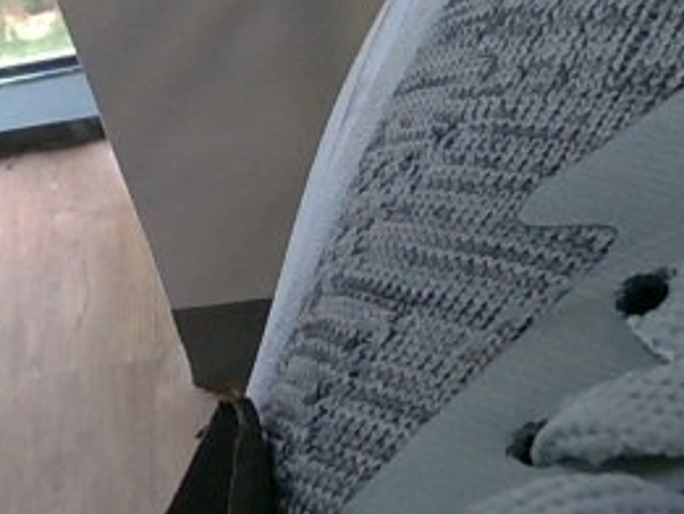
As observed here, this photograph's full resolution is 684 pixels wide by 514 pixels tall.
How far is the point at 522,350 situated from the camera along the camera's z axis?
3.15 inches

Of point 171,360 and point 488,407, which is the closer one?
point 488,407

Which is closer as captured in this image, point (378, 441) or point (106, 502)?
point (378, 441)

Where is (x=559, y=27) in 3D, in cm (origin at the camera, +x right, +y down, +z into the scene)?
(1.9, -2.0, 9.6)

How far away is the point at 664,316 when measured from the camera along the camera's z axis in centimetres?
7.5

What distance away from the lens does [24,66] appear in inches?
43.30

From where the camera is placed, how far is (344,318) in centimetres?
9.2

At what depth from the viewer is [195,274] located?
2.474ft

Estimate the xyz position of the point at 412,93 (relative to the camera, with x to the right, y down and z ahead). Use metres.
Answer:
(0.007, -0.016, 0.103)

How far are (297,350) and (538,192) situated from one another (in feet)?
0.081

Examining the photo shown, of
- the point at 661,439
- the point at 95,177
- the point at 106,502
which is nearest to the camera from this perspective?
the point at 661,439

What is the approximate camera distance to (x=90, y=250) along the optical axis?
0.994m

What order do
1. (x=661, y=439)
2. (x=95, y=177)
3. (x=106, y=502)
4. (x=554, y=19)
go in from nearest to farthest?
(x=661, y=439), (x=554, y=19), (x=106, y=502), (x=95, y=177)

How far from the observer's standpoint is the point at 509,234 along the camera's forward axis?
0.087m

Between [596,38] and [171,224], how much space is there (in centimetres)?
63.3

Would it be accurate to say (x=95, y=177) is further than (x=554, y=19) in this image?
Yes

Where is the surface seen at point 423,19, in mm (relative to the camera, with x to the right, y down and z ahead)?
(8, -25, 111)

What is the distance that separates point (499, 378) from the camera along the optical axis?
0.079 m

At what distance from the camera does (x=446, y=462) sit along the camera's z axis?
7.8cm

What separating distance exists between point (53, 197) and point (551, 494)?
102.4 cm
